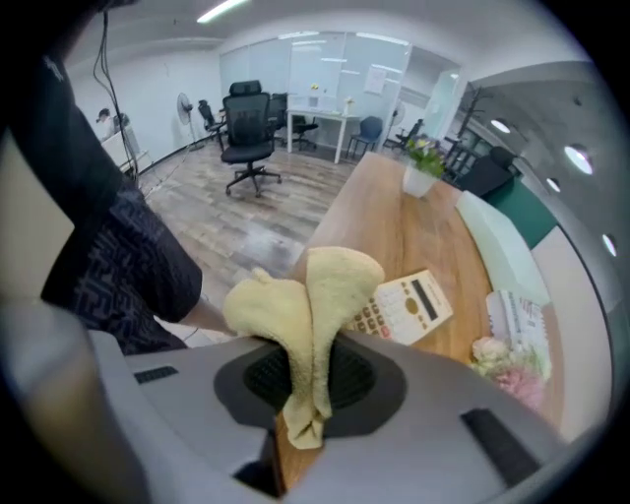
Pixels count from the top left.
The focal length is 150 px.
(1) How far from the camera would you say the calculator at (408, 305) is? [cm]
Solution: Somewhere near 16.1cm.
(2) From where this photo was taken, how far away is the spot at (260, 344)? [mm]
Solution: 77mm from the camera.
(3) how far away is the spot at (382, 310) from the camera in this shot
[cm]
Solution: 15.7cm from the camera.
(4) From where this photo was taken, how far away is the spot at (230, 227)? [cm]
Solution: The depth is 116.2cm.
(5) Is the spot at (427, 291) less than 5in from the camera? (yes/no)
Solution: No
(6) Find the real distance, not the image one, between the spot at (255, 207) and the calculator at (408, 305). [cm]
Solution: Straight line: 145.8cm.
